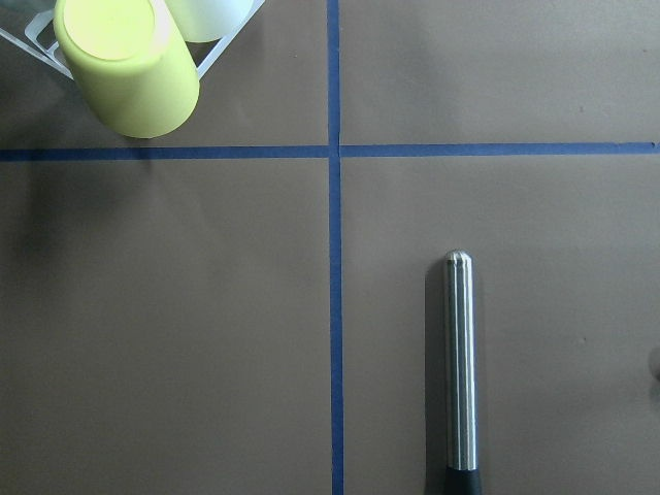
measured depth of the surface at x=468, y=150 - 39.7 centimetres
measured depth of the surface at x=129, y=353 - 39.5 centimetres
measured depth of the surface at x=286, y=312 - 39.6 centimetres
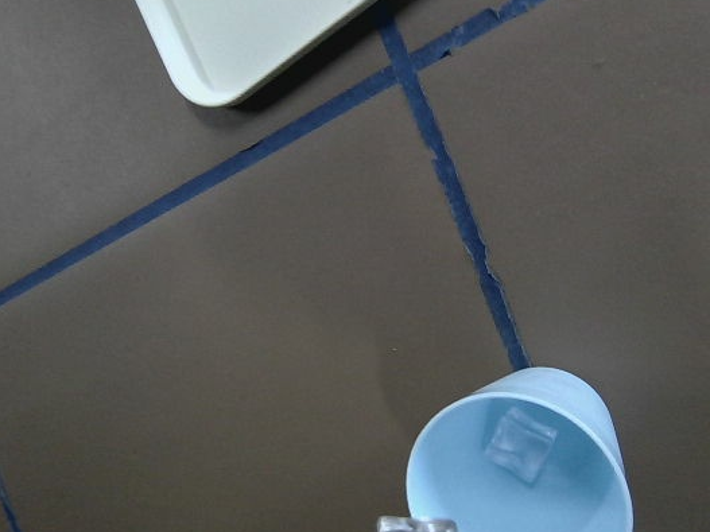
measured depth of the surface at x=535, y=226 - 28.2 centimetres
measured depth of the surface at x=551, y=195 - 27.8 centimetres
measured depth of the surface at x=690, y=31 - 25.0 centimetres
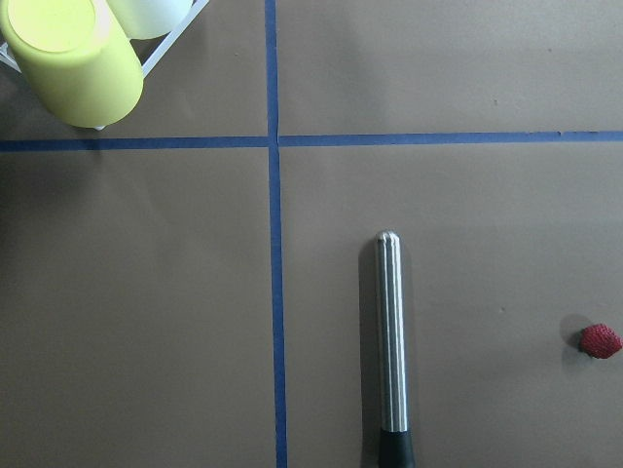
measured depth of the surface at x=393, y=209 - 41.1 centimetres
measured depth of the surface at x=18, y=170 - 39.3 centimetres
measured depth of the surface at x=20, y=369 - 39.0 centimetres
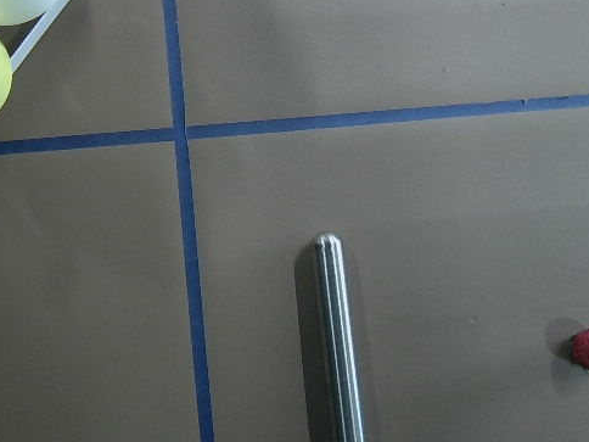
measured depth of the surface at x=298, y=201 - 42.0 centimetres
measured depth of the surface at x=376, y=249 - 42.5 centimetres
measured depth of the surface at x=46, y=280 - 39.8 centimetres
